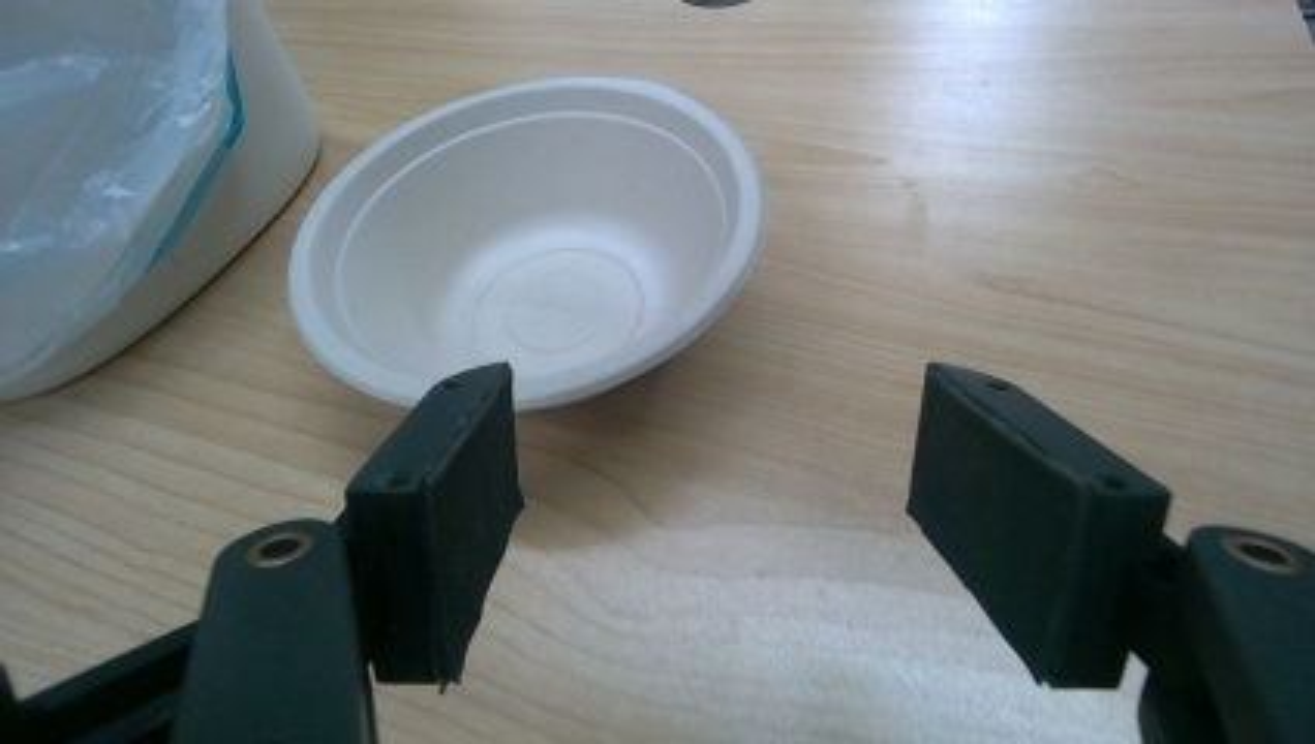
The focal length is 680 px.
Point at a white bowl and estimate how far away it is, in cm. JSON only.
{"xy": [531, 237], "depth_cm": 23.8}
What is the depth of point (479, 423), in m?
0.084
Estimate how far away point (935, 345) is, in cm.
20.2
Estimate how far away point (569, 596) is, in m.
0.171
